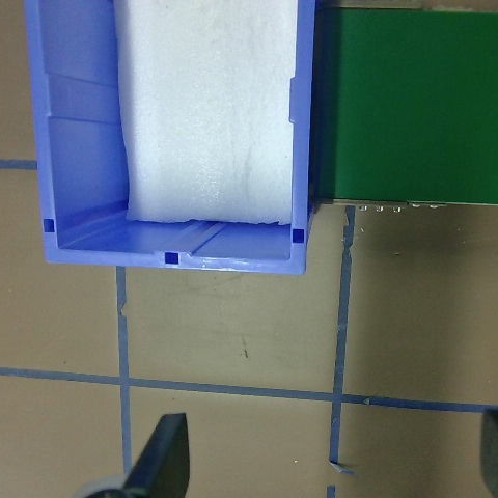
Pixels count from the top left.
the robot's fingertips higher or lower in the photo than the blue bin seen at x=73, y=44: lower
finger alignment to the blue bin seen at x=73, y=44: 19 centimeters left / 19 centimeters up
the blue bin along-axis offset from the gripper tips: 24 centimeters
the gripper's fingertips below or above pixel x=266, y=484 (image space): above
